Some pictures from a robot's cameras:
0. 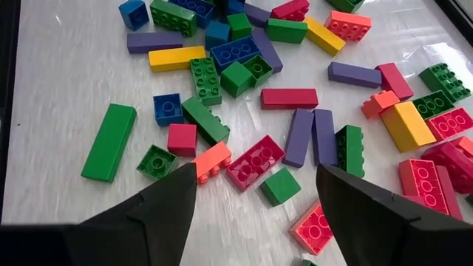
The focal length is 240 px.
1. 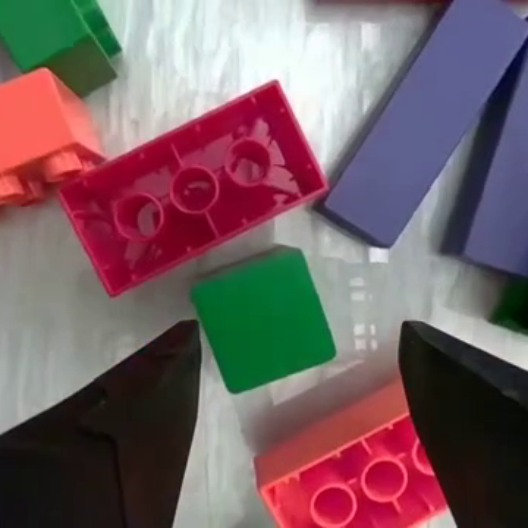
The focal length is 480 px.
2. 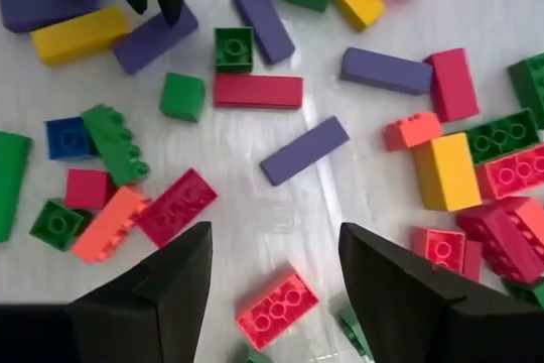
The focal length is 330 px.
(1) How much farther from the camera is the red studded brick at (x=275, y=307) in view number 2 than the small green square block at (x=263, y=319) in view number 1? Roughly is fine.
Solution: 6 inches.
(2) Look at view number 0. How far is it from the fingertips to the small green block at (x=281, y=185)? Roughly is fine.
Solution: 6 inches.
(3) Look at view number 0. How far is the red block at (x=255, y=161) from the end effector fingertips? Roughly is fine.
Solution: 7 inches.
